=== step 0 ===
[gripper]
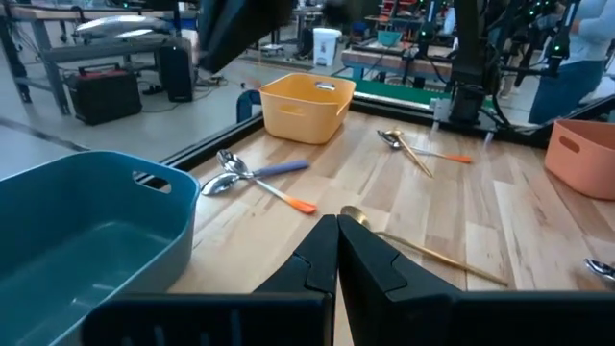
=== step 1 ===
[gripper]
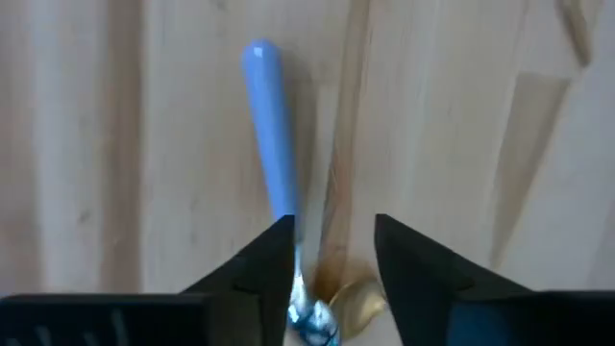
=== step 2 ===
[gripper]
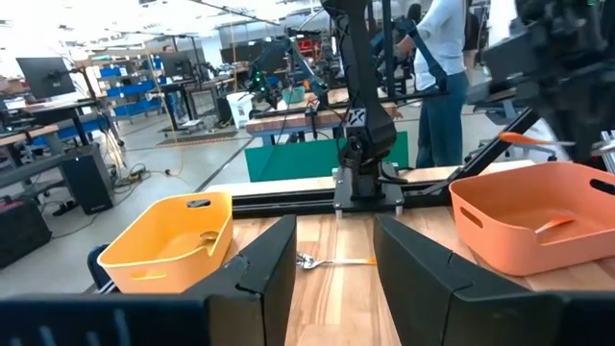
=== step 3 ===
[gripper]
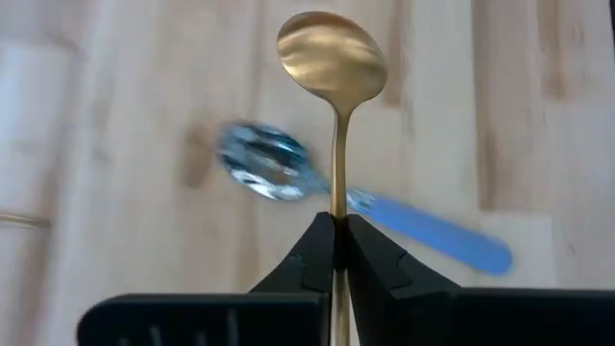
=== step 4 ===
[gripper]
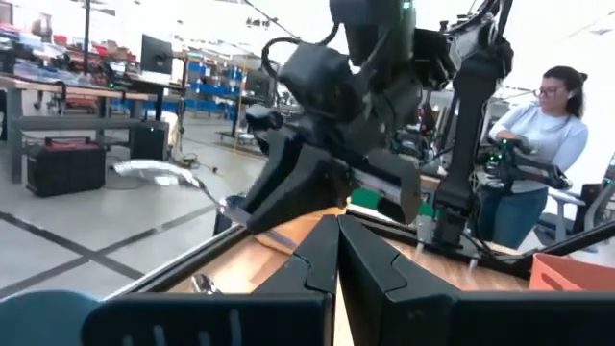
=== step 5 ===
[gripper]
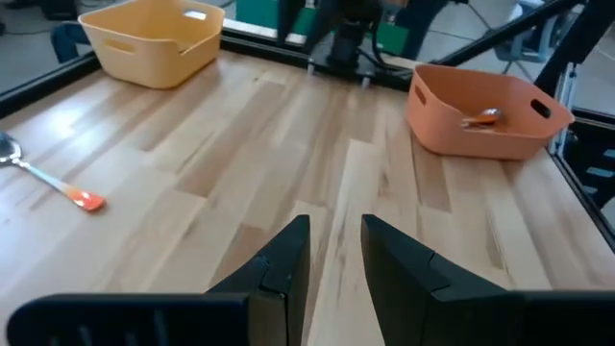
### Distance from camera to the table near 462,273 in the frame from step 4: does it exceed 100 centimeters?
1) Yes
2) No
2

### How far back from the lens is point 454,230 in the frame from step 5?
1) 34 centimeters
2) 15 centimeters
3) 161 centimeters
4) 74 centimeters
1

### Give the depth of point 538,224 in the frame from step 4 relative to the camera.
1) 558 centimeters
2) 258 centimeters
2

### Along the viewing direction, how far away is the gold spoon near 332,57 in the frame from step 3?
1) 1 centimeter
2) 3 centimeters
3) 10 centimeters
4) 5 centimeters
3

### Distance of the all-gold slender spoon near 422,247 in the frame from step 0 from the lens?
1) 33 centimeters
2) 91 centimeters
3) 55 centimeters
1

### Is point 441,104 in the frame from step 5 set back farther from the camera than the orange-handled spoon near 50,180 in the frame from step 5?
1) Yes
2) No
1

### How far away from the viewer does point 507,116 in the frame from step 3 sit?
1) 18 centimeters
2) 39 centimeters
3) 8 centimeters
1

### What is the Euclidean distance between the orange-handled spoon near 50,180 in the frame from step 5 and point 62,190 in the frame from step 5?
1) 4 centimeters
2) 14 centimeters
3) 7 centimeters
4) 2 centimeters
4

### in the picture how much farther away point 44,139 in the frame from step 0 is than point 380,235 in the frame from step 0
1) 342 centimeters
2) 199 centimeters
2

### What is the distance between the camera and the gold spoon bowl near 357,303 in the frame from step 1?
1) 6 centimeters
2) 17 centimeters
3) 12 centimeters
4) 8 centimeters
2

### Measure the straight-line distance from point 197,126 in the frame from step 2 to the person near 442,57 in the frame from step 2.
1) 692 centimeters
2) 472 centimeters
2

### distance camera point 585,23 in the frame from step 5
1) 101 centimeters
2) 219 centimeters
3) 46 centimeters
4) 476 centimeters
3

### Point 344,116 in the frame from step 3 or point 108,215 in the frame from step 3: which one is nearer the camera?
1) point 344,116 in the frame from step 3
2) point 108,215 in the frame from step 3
1

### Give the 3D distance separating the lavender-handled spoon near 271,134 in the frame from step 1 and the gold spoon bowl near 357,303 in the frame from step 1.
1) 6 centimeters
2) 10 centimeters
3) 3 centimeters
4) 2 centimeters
2

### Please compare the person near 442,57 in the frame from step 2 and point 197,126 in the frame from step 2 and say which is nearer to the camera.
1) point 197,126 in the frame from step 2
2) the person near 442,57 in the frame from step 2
2

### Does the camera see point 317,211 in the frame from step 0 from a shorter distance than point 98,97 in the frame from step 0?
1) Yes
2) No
1

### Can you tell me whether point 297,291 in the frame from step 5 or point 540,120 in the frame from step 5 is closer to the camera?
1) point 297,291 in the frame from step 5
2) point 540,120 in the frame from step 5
1

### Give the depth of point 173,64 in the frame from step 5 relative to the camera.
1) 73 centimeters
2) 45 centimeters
2

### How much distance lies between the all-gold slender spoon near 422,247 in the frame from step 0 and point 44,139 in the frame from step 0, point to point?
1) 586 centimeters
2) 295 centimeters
2

